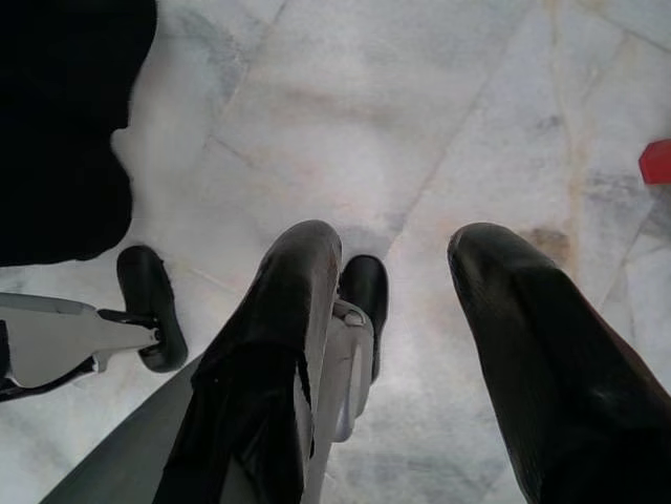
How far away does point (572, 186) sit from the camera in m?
0.619

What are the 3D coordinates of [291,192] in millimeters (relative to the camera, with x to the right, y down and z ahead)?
(-64, -77, 634)

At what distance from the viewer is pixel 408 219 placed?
0.628 metres

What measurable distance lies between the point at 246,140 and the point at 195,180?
0.098 m

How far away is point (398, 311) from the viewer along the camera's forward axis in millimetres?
637

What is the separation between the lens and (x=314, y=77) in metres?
0.623

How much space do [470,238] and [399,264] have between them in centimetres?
54.1

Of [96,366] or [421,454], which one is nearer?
[96,366]

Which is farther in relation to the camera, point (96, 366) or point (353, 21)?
point (353, 21)

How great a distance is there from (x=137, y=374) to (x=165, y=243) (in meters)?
0.217

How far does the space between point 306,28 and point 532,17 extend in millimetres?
325

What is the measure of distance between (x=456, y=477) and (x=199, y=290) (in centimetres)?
49.7

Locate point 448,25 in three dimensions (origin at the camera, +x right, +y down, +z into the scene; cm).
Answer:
(16.4, -31.5, 61.0)

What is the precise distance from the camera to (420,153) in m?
0.622

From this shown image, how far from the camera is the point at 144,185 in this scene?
25.30 inches

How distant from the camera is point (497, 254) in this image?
0.083 m

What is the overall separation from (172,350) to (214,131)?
33.2cm

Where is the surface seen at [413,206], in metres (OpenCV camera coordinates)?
(0.116, -0.056, 0.627)

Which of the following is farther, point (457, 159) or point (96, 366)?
point (457, 159)

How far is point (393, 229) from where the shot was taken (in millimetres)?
630

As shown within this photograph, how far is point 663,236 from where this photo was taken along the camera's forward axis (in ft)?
2.049
